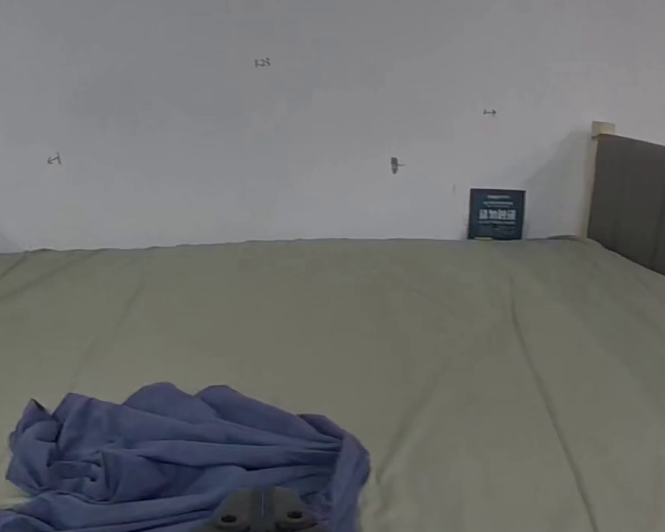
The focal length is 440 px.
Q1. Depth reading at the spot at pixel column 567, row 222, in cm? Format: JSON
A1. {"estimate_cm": 114.5}

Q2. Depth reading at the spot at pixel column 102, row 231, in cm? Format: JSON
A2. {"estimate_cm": 120.4}

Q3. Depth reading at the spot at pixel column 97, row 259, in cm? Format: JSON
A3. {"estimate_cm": 93.7}

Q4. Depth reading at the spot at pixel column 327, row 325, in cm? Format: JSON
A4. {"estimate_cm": 66.1}

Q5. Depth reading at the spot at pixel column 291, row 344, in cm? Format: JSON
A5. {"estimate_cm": 60.7}

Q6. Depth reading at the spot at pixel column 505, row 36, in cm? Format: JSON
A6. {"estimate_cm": 99.1}

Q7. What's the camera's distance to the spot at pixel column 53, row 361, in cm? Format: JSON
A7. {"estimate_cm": 52.8}

